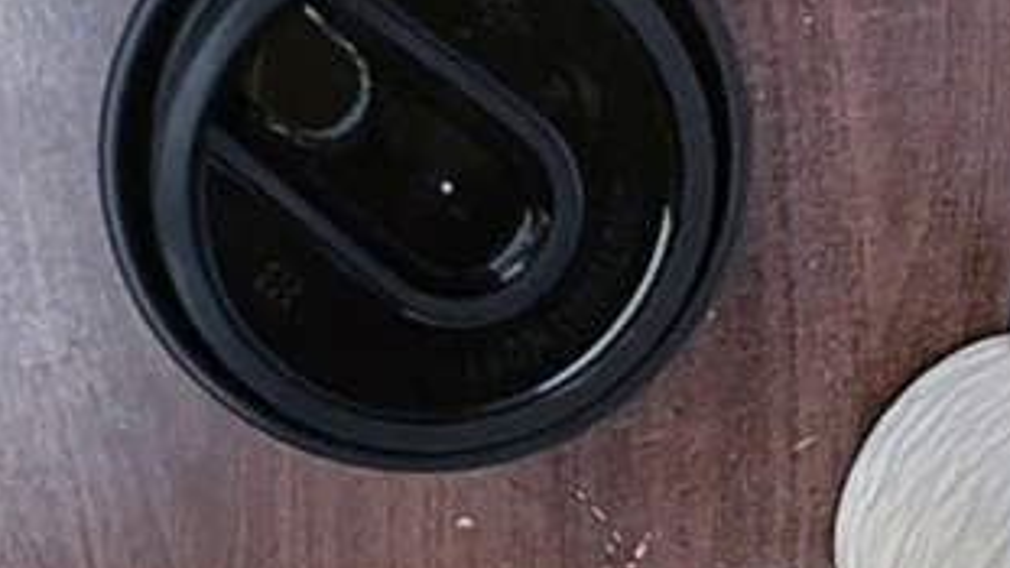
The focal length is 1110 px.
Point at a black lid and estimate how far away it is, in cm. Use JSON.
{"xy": [430, 128], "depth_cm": 13.4}
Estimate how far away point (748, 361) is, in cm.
27.2
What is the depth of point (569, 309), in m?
0.138
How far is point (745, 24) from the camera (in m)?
0.258
